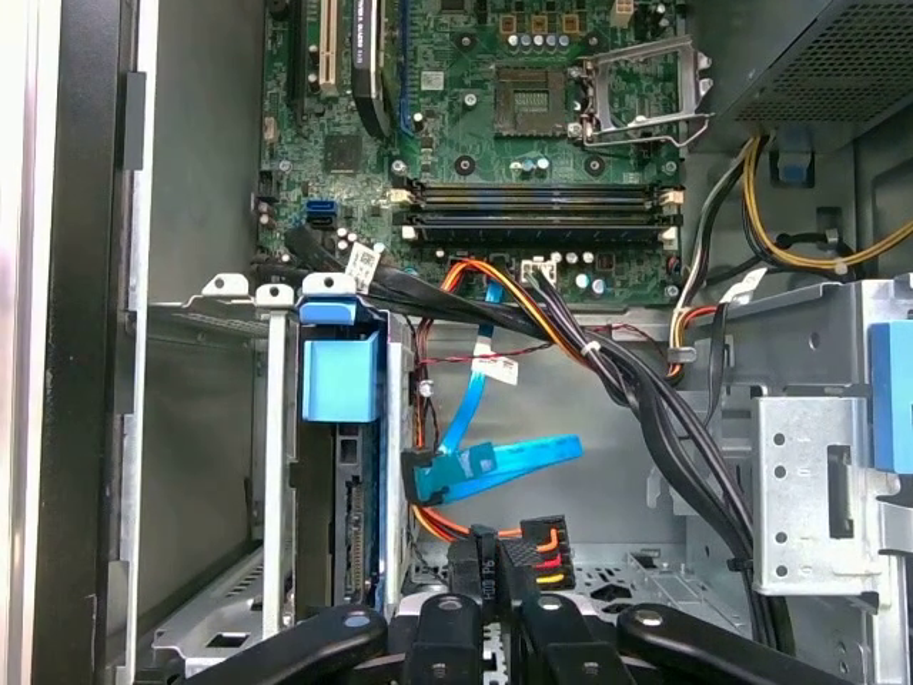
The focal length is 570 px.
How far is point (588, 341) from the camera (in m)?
0.264
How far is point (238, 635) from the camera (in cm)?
19.5
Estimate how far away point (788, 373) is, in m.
0.216
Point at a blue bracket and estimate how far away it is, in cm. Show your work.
Pixel: (889, 338)
Edges: (890, 321), (890, 471)
Apparent size = 471 - 321 = 150 px
Real size ≈ 4.4 cm
Depth = focal length * real size / apparent size = 570 * 4.4 / 150 = 16.7 cm
